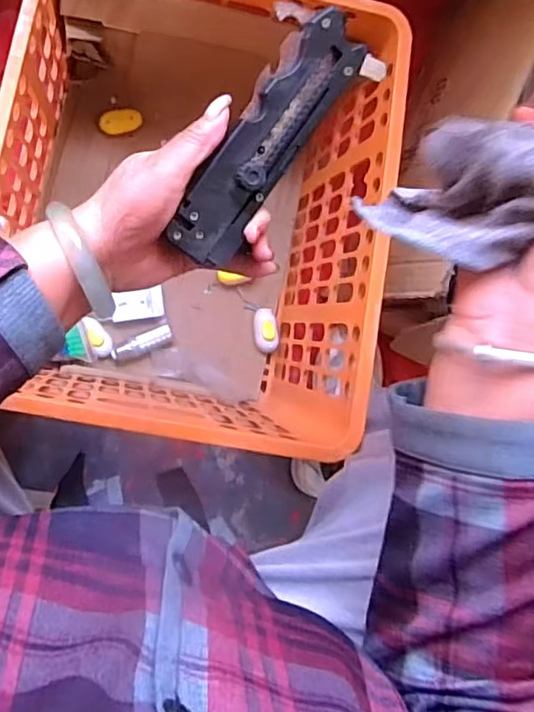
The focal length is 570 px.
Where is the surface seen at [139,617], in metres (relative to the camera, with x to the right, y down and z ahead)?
(-0.059, 0.111, 0.274)

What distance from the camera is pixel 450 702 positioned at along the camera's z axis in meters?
0.344

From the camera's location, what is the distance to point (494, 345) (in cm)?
31.6

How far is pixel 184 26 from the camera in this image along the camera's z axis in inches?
22.93

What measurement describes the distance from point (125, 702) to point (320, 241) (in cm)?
56.3

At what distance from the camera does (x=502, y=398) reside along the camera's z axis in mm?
320

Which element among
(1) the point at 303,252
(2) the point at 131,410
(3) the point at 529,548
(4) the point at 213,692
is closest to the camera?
(4) the point at 213,692

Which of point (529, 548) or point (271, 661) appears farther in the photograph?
point (529, 548)

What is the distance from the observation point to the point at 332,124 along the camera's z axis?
733 millimetres

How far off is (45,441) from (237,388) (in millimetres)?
275

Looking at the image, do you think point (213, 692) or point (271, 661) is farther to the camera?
point (271, 661)

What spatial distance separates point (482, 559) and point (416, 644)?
0.060 m

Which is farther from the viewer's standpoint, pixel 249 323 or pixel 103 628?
pixel 249 323

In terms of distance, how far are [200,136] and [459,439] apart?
0.693ft

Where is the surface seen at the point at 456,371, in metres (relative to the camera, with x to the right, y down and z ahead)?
(0.098, 0.003, 0.332)

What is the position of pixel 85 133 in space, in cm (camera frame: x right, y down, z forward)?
(-26.0, -32.1, 74.8)

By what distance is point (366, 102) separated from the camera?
25.33 inches

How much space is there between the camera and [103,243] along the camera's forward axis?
301mm

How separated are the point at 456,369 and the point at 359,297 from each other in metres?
0.273

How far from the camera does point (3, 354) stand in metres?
0.288

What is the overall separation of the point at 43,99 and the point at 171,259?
37.9 cm

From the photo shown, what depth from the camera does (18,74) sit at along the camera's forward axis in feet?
1.583

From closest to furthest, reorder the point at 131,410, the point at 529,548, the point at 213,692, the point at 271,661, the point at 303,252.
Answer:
the point at 213,692, the point at 271,661, the point at 529,548, the point at 131,410, the point at 303,252
